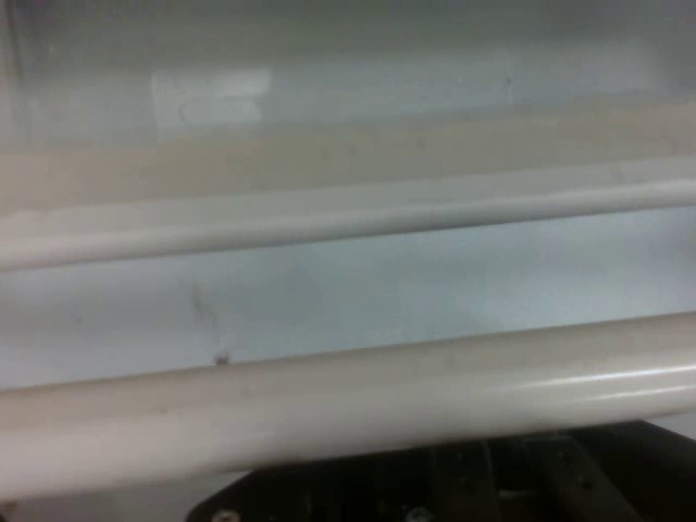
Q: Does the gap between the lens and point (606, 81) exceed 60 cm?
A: No.
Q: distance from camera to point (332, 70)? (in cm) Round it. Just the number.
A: 26
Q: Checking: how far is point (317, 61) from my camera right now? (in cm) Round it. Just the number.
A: 26
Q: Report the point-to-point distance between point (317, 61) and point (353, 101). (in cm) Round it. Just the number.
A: 2
